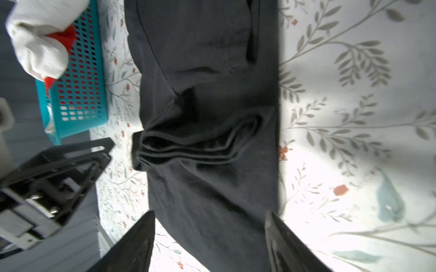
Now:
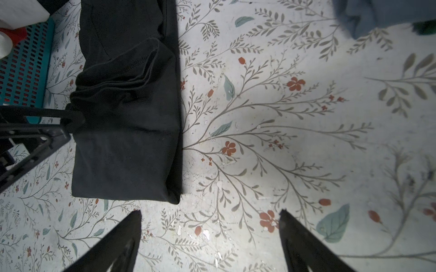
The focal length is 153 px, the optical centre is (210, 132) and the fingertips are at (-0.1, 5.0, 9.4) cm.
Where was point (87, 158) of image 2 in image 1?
[161, 203]
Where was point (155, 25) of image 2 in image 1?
[239, 47]
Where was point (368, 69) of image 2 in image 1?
out of view
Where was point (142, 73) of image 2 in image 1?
[227, 147]
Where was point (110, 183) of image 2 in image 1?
[190, 248]
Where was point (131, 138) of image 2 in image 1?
[208, 207]
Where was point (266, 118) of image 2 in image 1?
out of view
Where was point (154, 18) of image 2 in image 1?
[236, 23]
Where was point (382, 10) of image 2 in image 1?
out of view
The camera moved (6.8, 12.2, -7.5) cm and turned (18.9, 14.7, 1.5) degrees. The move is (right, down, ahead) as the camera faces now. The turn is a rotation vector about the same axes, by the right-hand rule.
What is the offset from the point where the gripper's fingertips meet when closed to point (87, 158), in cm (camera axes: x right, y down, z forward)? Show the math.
Same point in image 1: (161, 203)
Lens distortion: small
Corrected for the turn = (161, 203) rotated by (-18.9, -14.7, -1.5) degrees = (93, 301)
Shift in y = 301 - 158 = 143 px
Pixels from centre = 301 - 132 = 169 px
Depth = (focal length * move down - pixels from centre * move ahead) / shift = (153 * 12.2 - 169 * (-7.5)) / 143 = (1866.6 - (-1267.5)) / 143 = 3134.1 / 143 = 21.9 cm
Right of the camera: about -17.5 cm
Down from the camera: about 3.5 cm
From the fingertips = (right, down, depth) - fingertips = (-17.5, 3.5, 21.9) - (-0.1, 5.0, 9.4) = (-17.4, -1.5, 12.5) cm
Is that point where the fingertips would close? no
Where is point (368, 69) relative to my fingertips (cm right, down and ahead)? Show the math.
Same point in image 1: out of view, so can't triangulate
Depth: about 12.8 cm
Right of the camera: about 13.2 cm
Down from the camera: about -5.0 cm
From the fingertips = (right, down, depth) - fingertips = (13.2, -5.0, 12.8) - (-0.1, 5.0, 9.4) = (13.3, -10.0, 3.4) cm
Is that point where the fingertips would close? no
